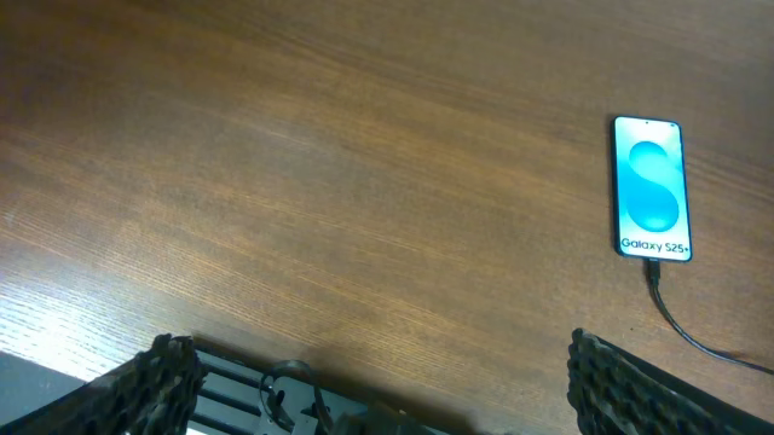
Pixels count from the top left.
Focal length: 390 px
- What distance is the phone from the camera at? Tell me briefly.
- Close to 16.5 in.
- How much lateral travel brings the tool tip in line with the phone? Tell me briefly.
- 11.1 in right, roughly.
